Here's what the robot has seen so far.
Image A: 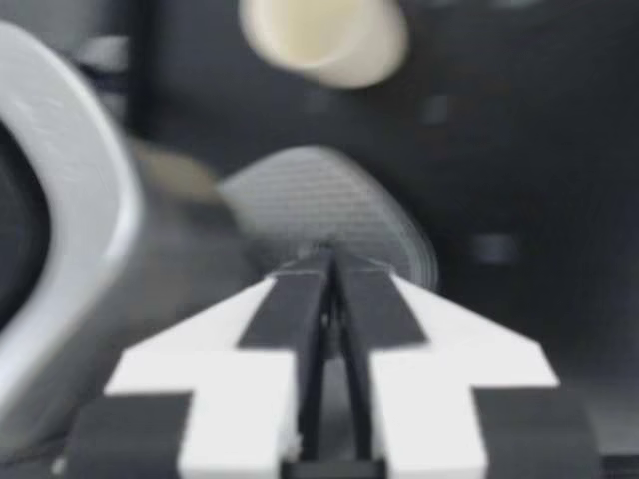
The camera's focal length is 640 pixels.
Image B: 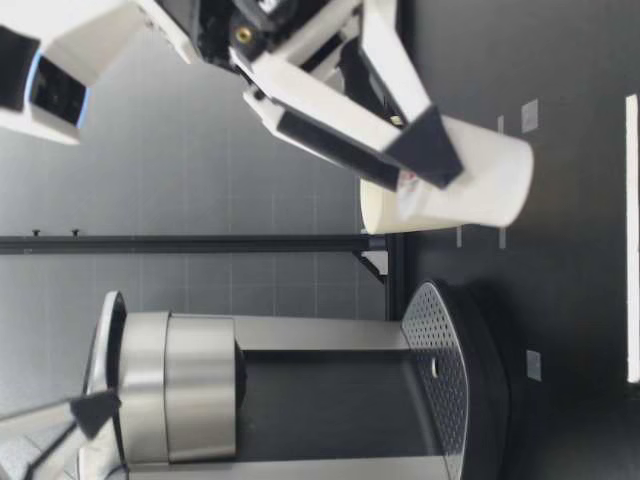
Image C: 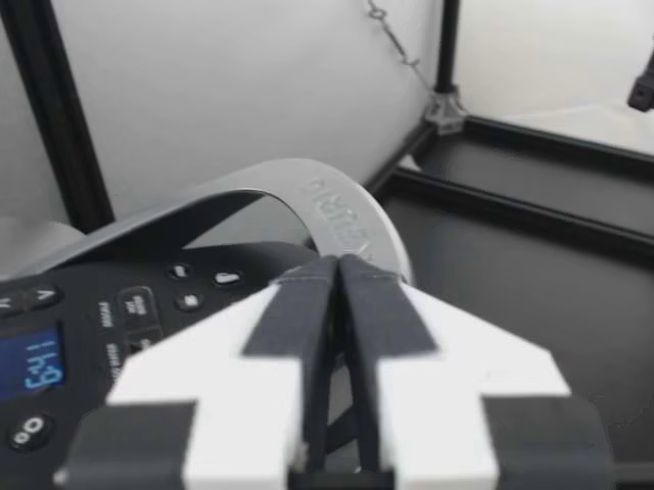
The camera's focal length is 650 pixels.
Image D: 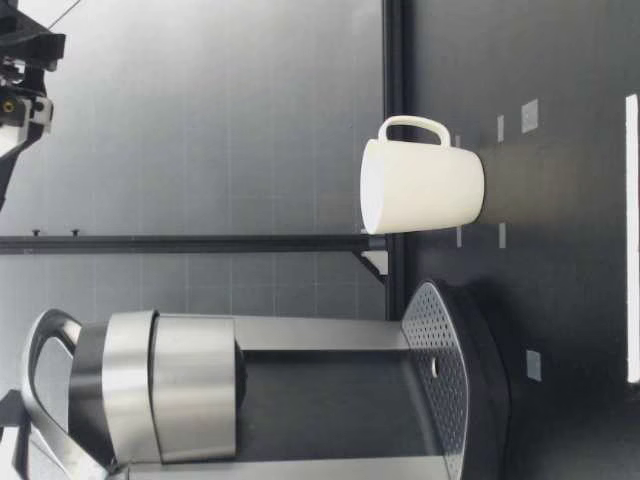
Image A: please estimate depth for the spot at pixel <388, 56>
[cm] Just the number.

42.3

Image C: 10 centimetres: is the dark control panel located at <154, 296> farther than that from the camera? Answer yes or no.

Yes.

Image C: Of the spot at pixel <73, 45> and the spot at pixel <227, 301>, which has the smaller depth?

spot at pixel <227, 301>

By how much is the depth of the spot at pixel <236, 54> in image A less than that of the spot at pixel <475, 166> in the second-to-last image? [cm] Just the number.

26.8

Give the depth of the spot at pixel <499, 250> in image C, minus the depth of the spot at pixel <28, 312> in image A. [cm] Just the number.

49.1

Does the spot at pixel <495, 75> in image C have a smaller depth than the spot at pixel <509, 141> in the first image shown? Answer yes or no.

No.

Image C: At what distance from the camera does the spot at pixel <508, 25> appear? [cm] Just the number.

77.5

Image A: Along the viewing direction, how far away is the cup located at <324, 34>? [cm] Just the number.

41.4

